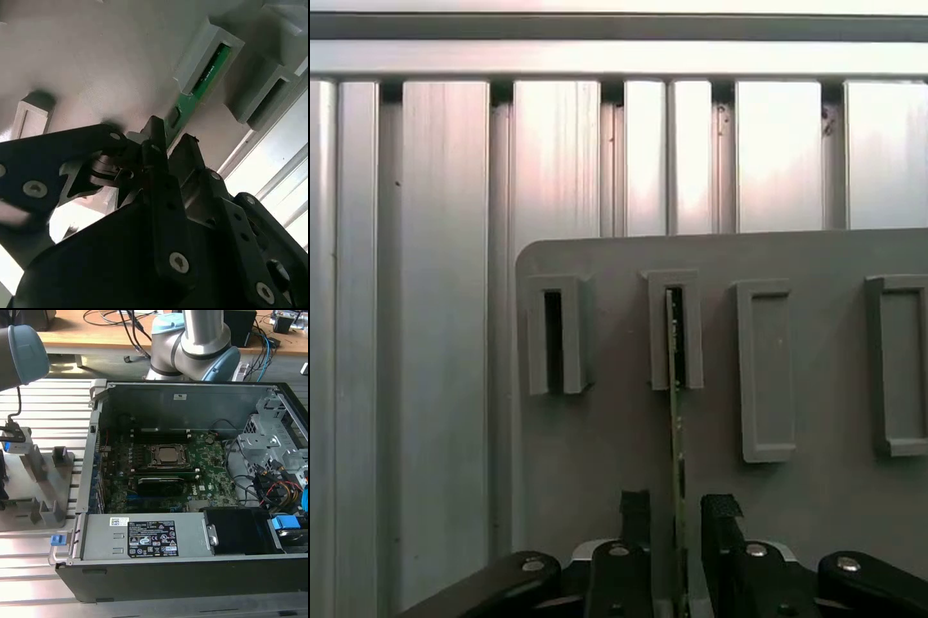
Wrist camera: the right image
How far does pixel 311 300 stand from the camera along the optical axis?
0.19 meters

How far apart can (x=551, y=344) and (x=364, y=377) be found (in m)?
0.08

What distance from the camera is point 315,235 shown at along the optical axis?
0.19m

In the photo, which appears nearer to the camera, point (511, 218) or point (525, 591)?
point (525, 591)

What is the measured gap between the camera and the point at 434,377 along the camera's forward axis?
183 millimetres

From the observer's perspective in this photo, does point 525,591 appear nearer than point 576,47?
Yes

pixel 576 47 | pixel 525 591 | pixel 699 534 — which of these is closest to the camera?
pixel 525 591

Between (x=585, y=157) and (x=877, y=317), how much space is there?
0.11 metres

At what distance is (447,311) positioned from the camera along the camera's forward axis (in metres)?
0.18

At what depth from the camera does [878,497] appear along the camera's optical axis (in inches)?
6.62

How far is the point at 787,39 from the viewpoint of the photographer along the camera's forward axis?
0.18 meters

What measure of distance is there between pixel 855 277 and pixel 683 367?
0.07 metres

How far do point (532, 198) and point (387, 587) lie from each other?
14.7 centimetres

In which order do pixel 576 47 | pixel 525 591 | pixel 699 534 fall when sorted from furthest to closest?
pixel 576 47 > pixel 699 534 > pixel 525 591

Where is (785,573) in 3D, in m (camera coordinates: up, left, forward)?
(-0.051, -0.032, 0.096)

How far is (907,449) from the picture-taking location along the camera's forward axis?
0.16 m

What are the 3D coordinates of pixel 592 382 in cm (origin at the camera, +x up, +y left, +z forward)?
(-2.5, 0.9, 17.2)

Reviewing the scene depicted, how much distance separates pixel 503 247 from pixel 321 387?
8.1cm

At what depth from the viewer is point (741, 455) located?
17.0 centimetres

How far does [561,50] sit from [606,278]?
8.5 centimetres

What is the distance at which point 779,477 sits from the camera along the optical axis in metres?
0.17

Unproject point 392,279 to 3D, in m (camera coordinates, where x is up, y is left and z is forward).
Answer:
(0.010, 0.081, 0.186)
